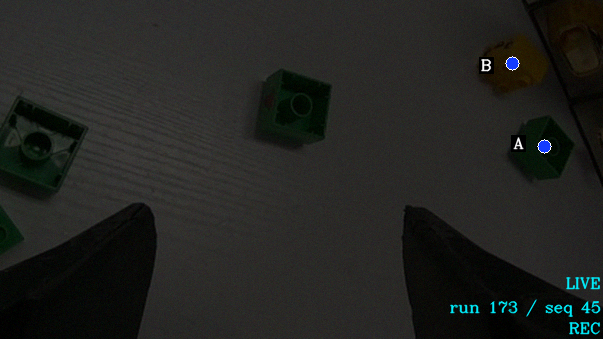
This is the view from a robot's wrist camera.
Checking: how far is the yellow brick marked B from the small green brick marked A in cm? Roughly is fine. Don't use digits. Six centimetres
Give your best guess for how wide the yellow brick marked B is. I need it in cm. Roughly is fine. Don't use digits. Four centimetres
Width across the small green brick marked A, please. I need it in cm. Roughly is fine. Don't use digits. Four centimetres
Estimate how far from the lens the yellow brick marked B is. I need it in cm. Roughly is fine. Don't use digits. Thirty-seven centimetres
